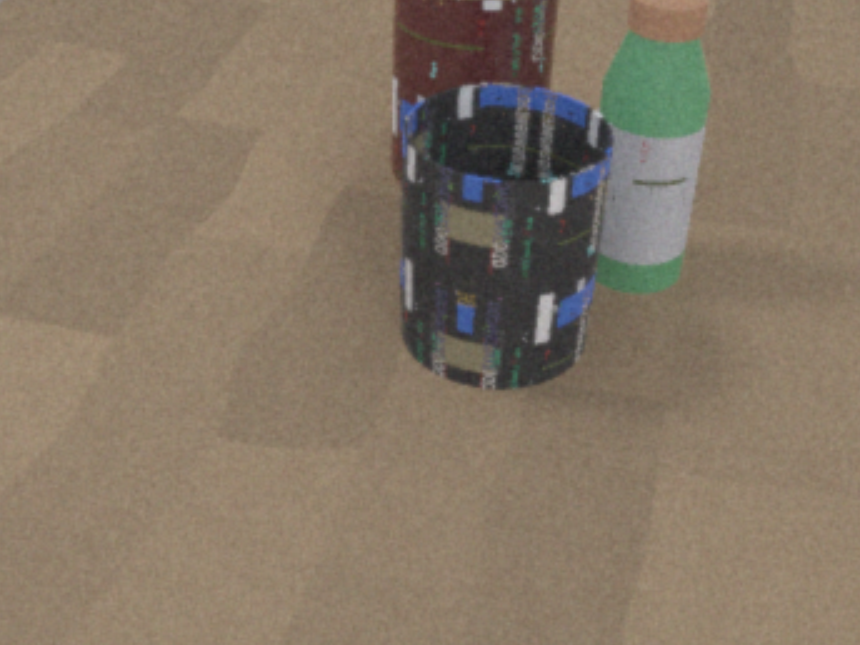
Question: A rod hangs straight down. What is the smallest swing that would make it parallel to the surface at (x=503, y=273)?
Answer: 0°

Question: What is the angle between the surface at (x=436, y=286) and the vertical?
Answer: 1°

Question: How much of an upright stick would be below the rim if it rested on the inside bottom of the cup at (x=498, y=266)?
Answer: 8.7 cm

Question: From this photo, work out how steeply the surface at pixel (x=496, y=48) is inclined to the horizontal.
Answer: 90°

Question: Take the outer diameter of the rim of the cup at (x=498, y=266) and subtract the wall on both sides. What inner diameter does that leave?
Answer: 7.4 cm

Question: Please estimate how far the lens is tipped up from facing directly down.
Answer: 53°

